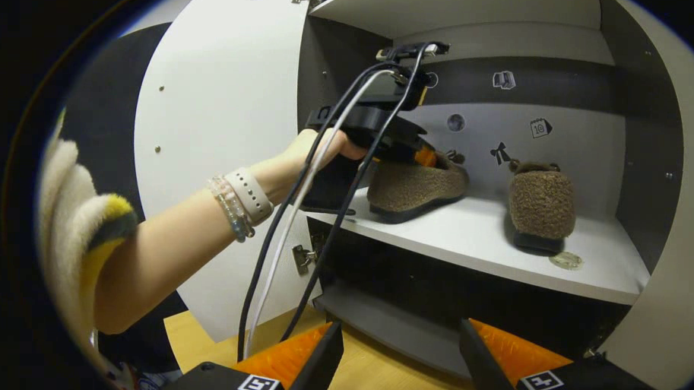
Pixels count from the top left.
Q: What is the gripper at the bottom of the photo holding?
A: It isn't holding anything; its orange-tipped jaws are open and empty.
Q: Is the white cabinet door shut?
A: No, it's open.
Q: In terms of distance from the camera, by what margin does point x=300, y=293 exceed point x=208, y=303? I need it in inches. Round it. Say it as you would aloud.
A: four inches
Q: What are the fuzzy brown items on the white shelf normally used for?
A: Wearing on the feet.
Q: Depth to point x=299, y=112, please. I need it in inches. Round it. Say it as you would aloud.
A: fifteen inches
